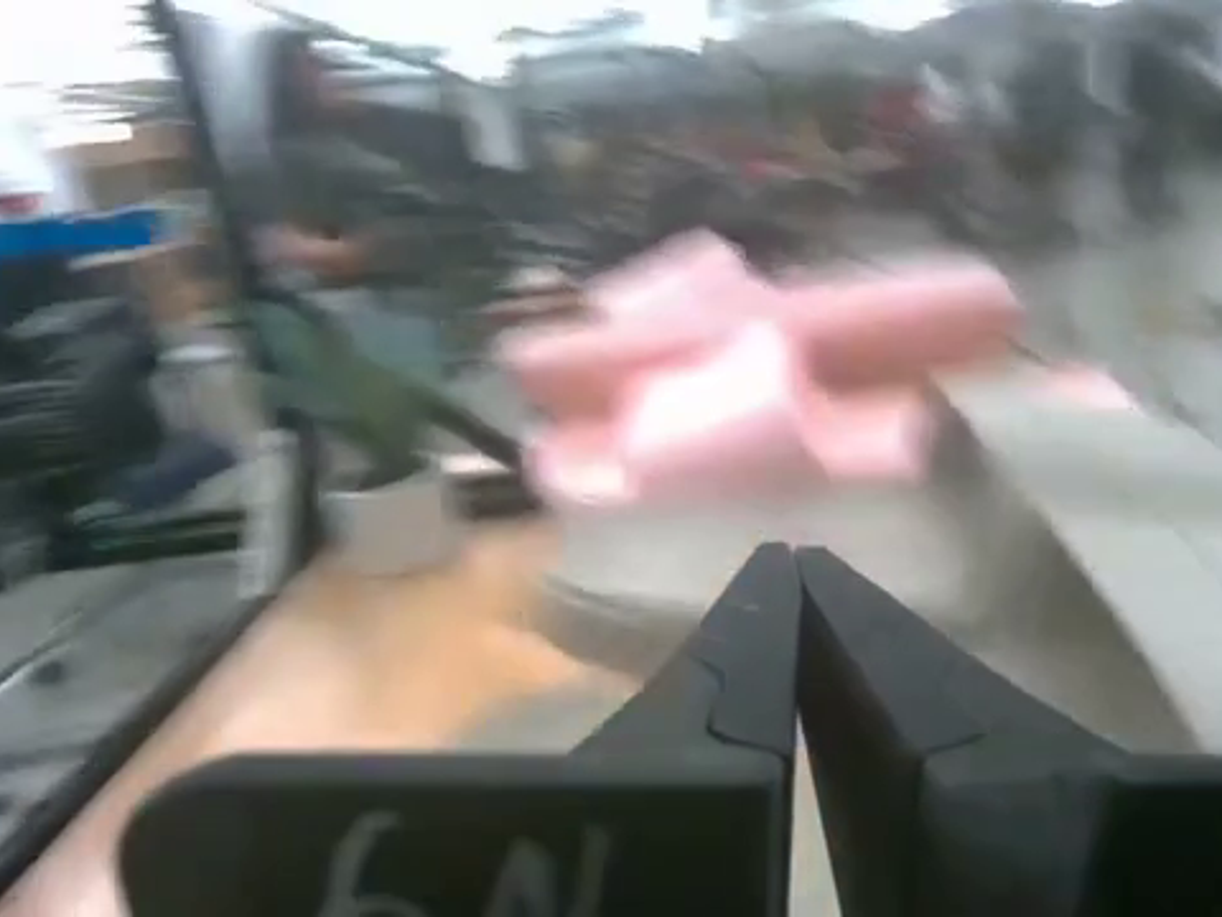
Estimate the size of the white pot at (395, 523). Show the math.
Real size: about 10.5 cm
Edge pixels: (335, 542), (457, 507)
Size in the image = sqrt((457 - 335)^2 + (542 - 507)^2) = 127 px
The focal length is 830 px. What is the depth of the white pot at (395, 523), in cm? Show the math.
Depth = focal length * real size / size in the image = 830 * 10.5 / 127 = 68.6 cm
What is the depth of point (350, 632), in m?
0.60
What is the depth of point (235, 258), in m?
0.68
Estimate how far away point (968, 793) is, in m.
0.06
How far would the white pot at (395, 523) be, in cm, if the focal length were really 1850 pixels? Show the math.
Depth = focal length * real size / size in the image = 1850 * 10.5 / 127 = 153.0 cm
